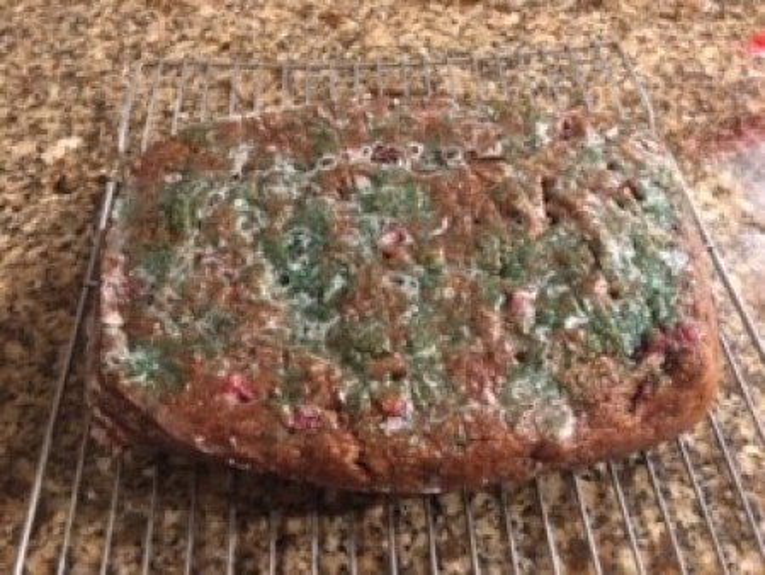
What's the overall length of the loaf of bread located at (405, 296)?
22.0 cm
